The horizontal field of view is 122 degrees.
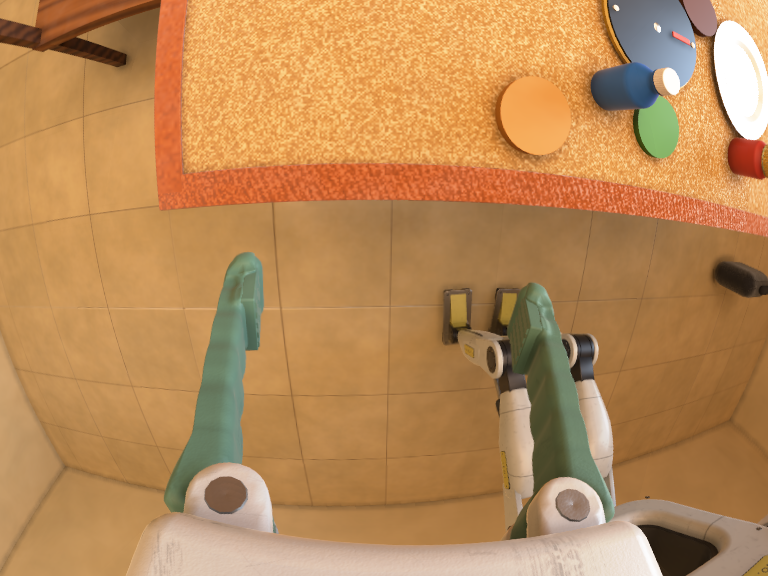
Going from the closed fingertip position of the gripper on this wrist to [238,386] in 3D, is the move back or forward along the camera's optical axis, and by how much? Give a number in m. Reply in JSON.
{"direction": "back", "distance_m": 0.074}

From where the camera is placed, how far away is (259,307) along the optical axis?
158mm

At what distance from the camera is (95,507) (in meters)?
1.374

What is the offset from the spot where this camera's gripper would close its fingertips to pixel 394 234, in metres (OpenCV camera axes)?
(0.032, -0.186, 1.046)

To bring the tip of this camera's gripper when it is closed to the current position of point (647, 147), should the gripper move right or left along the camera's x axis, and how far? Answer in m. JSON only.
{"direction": "right", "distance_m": 0.381}

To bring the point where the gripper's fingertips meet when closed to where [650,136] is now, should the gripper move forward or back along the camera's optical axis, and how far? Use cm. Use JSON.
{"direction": "forward", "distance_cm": 21.9}

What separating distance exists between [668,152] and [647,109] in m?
0.078

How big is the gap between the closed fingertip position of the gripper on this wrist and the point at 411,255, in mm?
1087

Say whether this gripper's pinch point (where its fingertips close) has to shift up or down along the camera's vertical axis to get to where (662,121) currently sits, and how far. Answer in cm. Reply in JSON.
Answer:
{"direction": "up", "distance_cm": 25.3}

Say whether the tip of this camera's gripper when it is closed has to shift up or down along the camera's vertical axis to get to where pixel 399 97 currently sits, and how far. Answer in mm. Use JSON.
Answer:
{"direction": "up", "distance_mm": 224}

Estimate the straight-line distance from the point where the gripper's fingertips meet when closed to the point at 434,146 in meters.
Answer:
0.289

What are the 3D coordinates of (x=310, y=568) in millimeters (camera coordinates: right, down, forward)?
(-11, 43, 43)

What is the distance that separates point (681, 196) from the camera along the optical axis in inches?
17.25

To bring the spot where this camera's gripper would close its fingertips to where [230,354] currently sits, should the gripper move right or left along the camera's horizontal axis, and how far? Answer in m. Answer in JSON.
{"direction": "left", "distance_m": 0.052}

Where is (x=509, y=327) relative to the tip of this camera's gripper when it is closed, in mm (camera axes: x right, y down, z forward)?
(61, 17, 0)

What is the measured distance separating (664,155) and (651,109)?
2.90 inches

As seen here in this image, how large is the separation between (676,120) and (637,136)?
94 millimetres

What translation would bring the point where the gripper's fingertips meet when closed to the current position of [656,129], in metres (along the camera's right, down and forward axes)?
(0.399, -0.238, 0.215)

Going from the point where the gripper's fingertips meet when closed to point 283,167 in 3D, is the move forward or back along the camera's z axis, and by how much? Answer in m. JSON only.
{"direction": "forward", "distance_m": 0.217}

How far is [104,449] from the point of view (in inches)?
59.60
